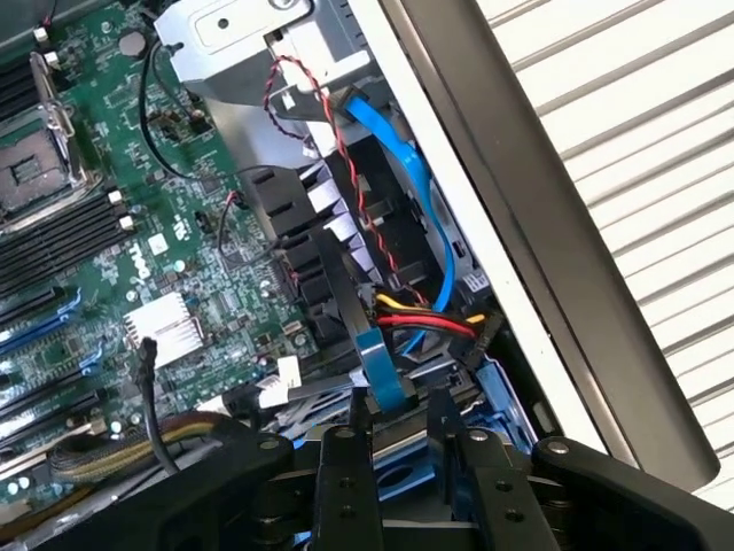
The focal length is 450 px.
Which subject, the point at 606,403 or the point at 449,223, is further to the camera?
the point at 449,223

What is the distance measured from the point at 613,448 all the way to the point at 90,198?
36.3 cm

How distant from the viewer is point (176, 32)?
9.92 inches

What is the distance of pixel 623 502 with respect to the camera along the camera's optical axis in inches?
3.40

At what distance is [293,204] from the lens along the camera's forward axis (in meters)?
0.252

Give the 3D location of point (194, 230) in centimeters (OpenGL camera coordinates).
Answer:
(-12.6, 3.7, -33.0)

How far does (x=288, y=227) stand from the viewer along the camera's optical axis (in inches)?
9.80

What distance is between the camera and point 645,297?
0.334m

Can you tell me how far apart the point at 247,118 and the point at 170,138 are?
0.058 metres

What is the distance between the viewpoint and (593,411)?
0.163m

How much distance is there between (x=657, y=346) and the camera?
0.169 meters

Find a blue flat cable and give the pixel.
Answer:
(383, 369)

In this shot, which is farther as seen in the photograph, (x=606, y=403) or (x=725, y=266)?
(x=725, y=266)

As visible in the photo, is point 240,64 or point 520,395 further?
point 240,64

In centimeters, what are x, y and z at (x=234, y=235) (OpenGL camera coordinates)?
(-9.6, 3.2, -32.8)

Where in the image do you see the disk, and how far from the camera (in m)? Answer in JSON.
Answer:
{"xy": [398, 472], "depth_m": 0.217}

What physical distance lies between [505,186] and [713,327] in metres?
0.272

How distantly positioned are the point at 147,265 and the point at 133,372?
3.09 inches

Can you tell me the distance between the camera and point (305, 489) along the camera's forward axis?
0.323 feet
